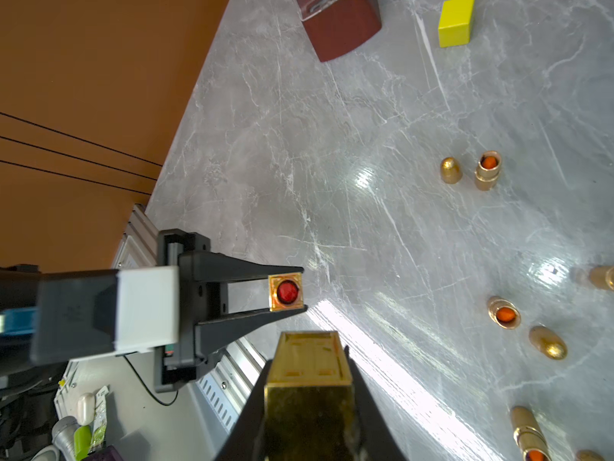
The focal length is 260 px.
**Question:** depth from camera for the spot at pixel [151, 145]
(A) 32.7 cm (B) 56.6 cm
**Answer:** (B) 56.6 cm

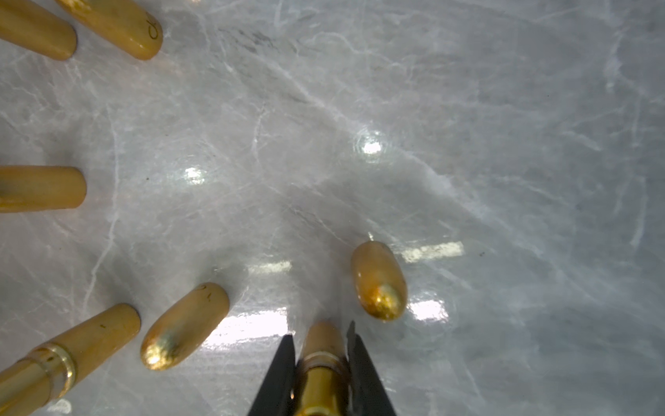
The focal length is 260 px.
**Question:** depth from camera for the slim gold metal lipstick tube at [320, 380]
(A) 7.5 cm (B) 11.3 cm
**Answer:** (A) 7.5 cm

